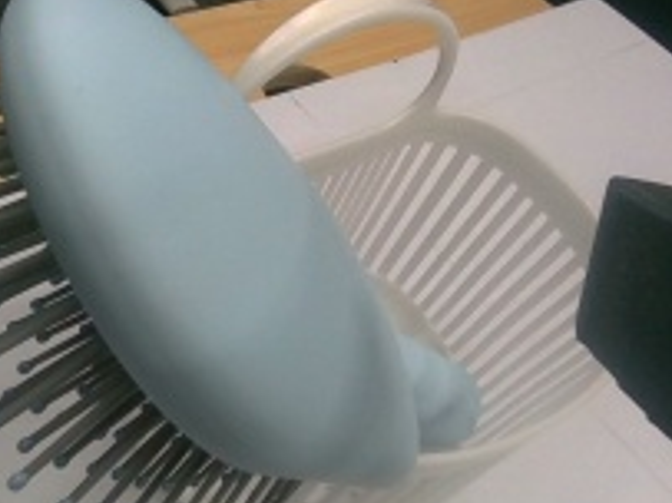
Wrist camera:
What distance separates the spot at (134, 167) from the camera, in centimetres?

6.8 centimetres

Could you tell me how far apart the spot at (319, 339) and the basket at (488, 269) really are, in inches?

7.0 inches

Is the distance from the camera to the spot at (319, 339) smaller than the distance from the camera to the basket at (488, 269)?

yes

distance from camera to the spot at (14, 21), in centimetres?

7.7 centimetres

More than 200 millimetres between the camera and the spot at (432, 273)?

yes

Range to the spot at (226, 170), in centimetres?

8.4 centimetres

